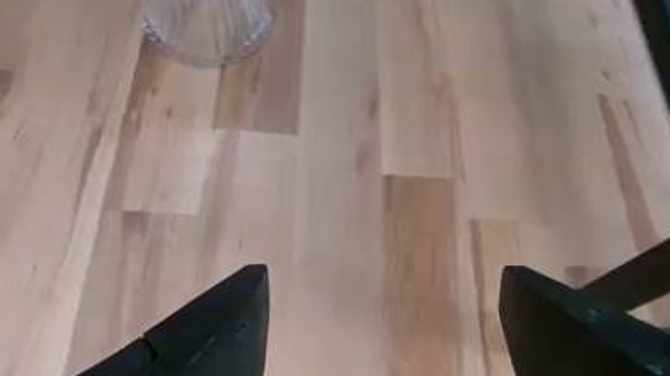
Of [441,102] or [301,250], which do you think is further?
[441,102]

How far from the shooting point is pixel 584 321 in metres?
0.078

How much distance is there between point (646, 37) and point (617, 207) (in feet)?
0.479

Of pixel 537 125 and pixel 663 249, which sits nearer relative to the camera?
pixel 663 249

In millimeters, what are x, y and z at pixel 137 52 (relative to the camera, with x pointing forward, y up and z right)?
(303, 74, -108)

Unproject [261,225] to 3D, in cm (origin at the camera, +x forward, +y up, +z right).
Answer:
(26.6, -1.8, -3.5)

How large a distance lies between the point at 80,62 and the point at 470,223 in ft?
0.726

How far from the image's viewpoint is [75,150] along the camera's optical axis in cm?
26.9

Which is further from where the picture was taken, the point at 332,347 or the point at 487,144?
the point at 487,144

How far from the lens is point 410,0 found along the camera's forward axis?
354 millimetres

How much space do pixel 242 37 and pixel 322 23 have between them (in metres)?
0.053

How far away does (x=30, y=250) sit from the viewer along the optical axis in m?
0.244

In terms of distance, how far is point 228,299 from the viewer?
0.086 meters

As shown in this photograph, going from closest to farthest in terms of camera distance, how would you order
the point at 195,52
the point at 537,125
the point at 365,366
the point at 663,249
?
the point at 663,249 < the point at 365,366 < the point at 195,52 < the point at 537,125

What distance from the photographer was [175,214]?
0.859ft

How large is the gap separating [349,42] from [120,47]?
129mm

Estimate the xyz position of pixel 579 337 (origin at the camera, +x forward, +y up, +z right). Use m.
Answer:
(0.077, -0.021, 0.034)

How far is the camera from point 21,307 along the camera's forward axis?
23.2cm

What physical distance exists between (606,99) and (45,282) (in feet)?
1.059

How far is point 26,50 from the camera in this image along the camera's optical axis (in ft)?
0.961

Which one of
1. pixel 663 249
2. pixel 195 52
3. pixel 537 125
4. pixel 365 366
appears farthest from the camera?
pixel 537 125

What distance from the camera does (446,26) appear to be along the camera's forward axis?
1.138 ft

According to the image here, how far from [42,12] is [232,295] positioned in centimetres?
28.6
